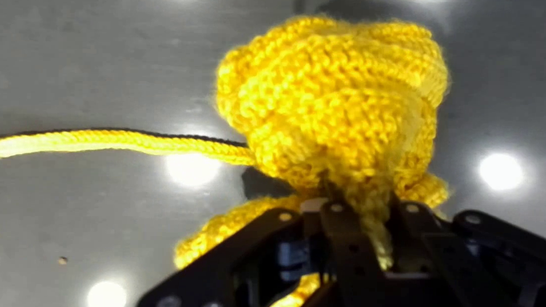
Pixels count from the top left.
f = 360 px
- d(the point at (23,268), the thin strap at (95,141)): 0.12 m
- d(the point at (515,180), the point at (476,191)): 0.03 m
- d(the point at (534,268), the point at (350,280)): 0.06 m
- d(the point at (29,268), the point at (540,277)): 0.34 m
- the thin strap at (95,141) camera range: 0.27 m
